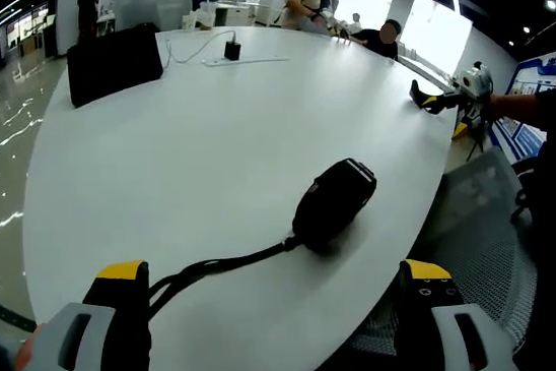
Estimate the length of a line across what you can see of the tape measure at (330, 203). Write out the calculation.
Real span ≈ 9.4 cm
Endpoints: (301, 238), (363, 164)
Span in the image = √((363 − 301)² + (238 − 164)²) = 97 px
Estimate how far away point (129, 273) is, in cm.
7.7
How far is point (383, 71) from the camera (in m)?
1.017
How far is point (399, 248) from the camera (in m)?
0.238
